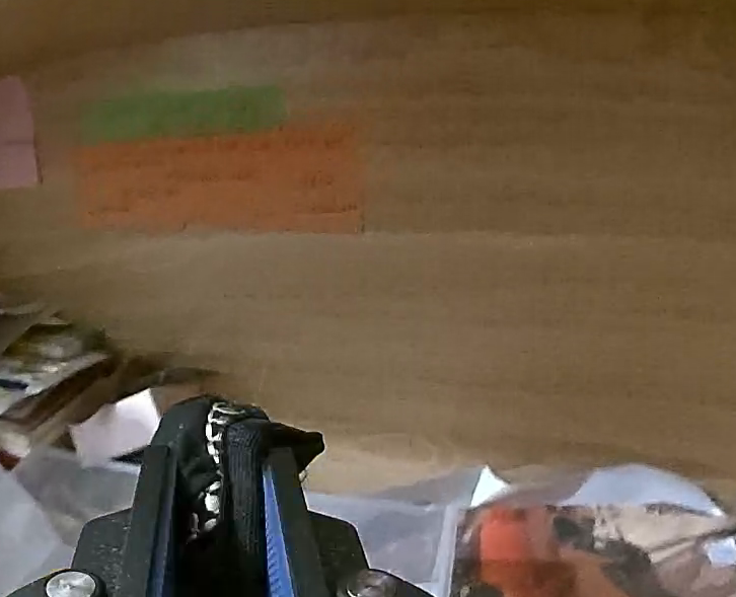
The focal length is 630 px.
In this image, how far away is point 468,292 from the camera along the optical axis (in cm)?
38.5

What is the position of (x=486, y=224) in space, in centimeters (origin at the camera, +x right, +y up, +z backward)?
(7.2, 4.4, -37.0)

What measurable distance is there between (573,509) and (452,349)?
0.150 metres

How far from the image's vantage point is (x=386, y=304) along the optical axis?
397 mm

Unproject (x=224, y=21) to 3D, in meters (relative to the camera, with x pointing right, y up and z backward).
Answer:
(-0.073, 0.155, -0.318)

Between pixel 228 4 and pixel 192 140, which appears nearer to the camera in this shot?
pixel 228 4

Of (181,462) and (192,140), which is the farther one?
(192,140)

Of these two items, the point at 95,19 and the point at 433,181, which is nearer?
the point at 95,19

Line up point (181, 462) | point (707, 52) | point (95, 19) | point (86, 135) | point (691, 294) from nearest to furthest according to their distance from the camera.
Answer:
point (181, 462)
point (95, 19)
point (707, 52)
point (691, 294)
point (86, 135)

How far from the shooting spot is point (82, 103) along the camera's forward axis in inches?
15.21

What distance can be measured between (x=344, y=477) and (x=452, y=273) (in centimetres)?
17.0

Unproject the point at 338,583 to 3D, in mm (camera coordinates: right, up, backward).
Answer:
(-3, -39, -80)

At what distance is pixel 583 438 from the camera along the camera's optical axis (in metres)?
0.399

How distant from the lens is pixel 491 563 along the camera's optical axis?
15.08 inches

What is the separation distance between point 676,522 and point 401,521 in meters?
0.227

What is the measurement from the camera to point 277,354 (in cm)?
42.2

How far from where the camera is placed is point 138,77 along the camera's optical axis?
0.375m

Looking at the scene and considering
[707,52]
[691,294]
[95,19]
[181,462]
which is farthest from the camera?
[691,294]

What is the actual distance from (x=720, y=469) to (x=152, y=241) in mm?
435

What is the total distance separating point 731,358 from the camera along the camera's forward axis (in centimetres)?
36.1

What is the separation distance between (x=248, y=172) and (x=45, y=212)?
0.553 feet

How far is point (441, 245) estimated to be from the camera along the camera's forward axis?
1.243 ft

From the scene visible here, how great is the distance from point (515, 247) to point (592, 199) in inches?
2.21
